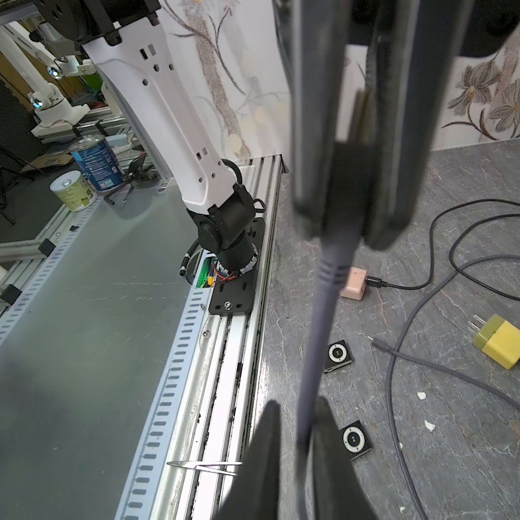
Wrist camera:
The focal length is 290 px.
Ignoring sideways offset, the plug at (502, 342) is ahead of the fingertips along the gripper's axis by 19.7 centimetres.
The TCP must translate sideways to align with the plug at (502, 342), by 24.1 centimetres to the right.
